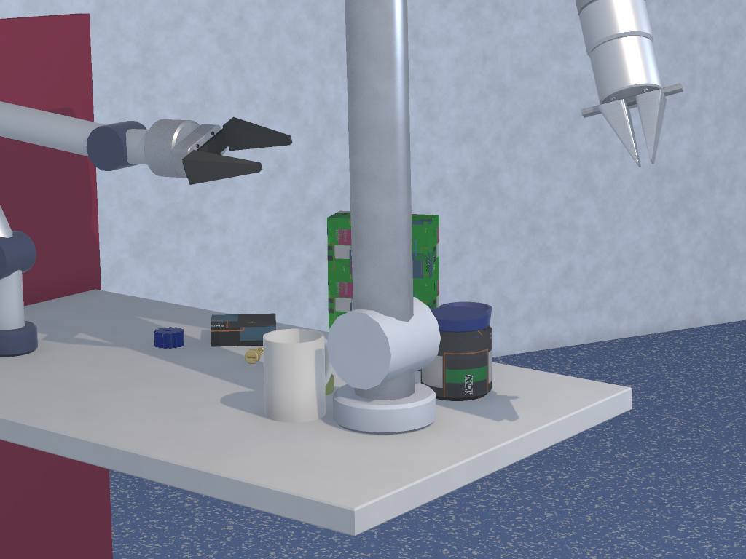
- How long is the box @ <240, 329> please? Round it.
- 0.1 meters
